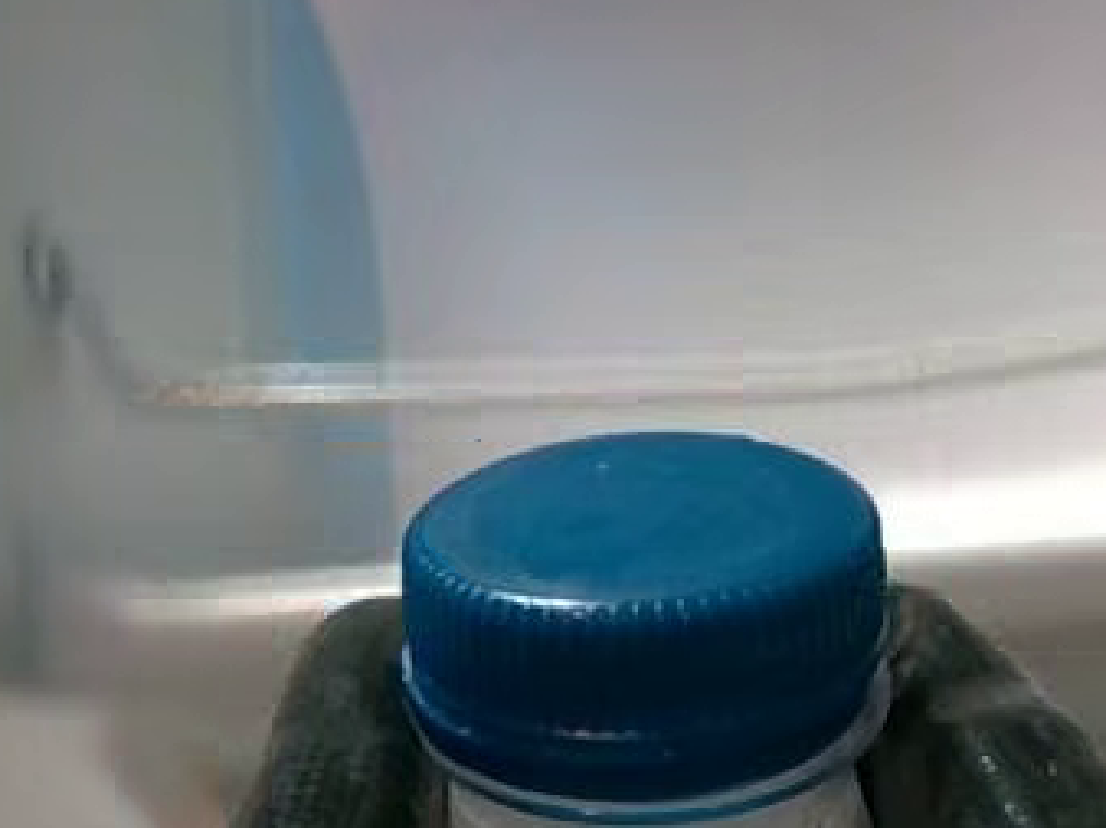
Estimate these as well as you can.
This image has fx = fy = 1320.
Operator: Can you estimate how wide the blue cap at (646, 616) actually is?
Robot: 2.8 cm.
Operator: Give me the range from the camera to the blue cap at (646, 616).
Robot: 6.9 cm.
